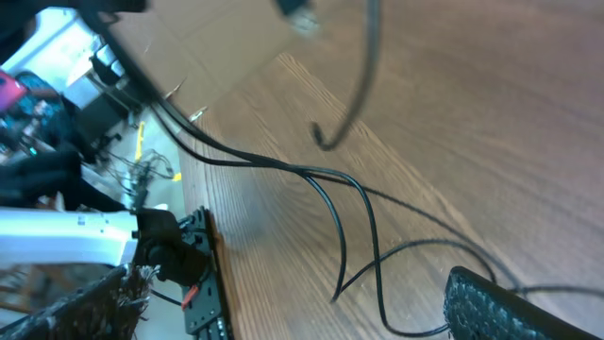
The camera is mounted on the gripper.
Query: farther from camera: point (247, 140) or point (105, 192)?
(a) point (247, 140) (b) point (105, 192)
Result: b
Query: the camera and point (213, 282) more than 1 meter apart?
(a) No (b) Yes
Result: a
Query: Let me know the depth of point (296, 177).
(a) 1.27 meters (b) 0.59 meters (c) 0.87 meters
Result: b
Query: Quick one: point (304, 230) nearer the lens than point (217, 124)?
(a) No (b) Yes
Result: b
